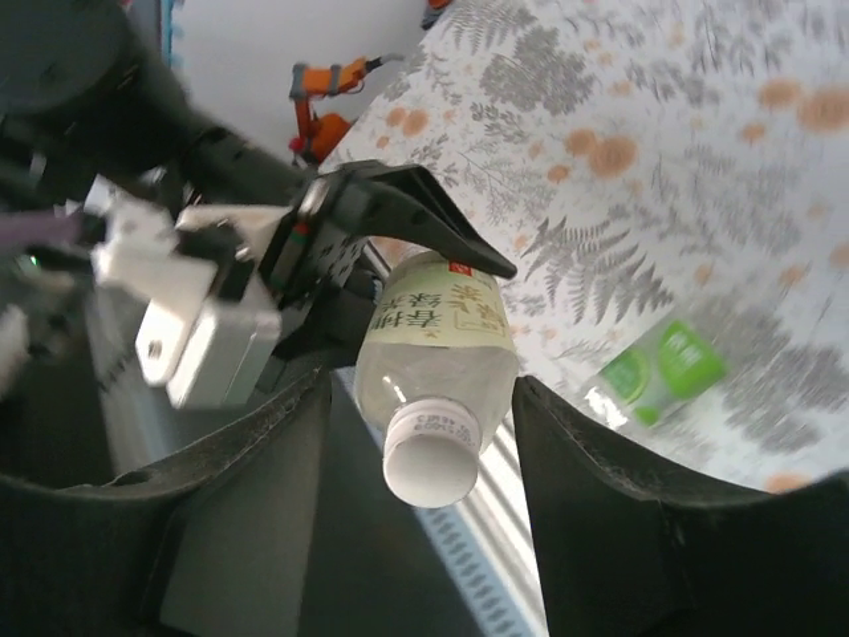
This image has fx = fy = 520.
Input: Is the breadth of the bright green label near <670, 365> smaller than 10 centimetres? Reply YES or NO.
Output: YES.
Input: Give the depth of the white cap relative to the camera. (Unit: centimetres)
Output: Approximately 15.4 centimetres.
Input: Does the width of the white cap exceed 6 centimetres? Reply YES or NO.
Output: NO.
